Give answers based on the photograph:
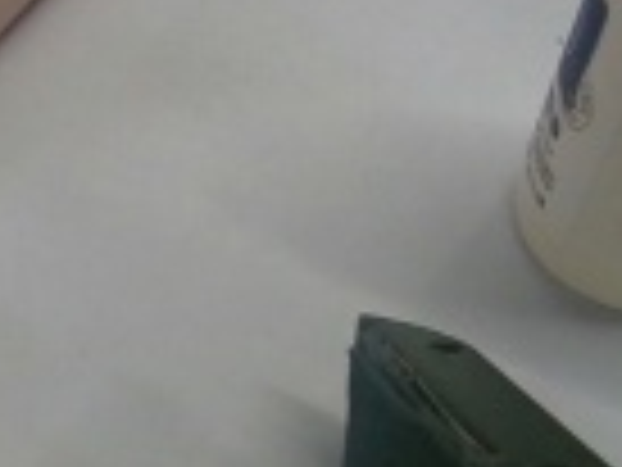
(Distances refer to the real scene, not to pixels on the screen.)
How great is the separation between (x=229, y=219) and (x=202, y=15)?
0.039 metres

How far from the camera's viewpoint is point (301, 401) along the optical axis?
0.120 meters

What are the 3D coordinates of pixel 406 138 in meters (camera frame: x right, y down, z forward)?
(0.012, -0.013, 0.144)

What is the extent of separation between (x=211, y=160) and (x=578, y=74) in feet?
0.163

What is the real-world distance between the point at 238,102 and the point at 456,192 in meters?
0.033

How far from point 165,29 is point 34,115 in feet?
0.083

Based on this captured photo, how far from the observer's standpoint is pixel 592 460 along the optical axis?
7.5cm

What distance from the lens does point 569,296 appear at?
13.1 cm

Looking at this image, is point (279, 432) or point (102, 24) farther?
point (102, 24)

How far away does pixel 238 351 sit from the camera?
12.4cm

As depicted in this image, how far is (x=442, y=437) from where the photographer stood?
3.10 inches

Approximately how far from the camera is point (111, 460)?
0.114 metres

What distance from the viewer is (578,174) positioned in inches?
4.67

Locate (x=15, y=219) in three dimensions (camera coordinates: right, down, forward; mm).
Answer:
(-41, -2, 134)

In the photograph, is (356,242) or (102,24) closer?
(356,242)

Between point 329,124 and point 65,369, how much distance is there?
2.04 inches

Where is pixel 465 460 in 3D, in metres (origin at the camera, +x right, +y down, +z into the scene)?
(0.011, 0.017, 0.075)

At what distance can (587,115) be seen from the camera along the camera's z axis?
0.113 m

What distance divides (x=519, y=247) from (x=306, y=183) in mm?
28

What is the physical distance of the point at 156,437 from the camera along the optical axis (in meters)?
0.116
